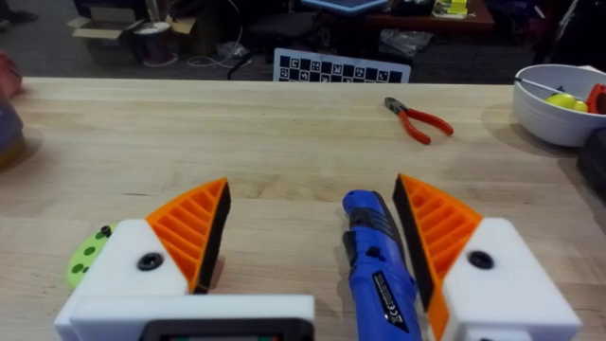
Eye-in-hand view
I'm wondering how far the blue screwdriver seen at <380, 270> is from pixel <559, 212>. (in mm) 246
I'm wondering how far pixel <143, 201> is from the white bowl seen at <559, 104>. (in mm) 544
I'm wondering how far pixel <47, 31> is from pixel <104, 16>. (in mm) 1188
I'm wondering how far pixel <181, 117> is from pixel <116, 260>. (in mm) 472
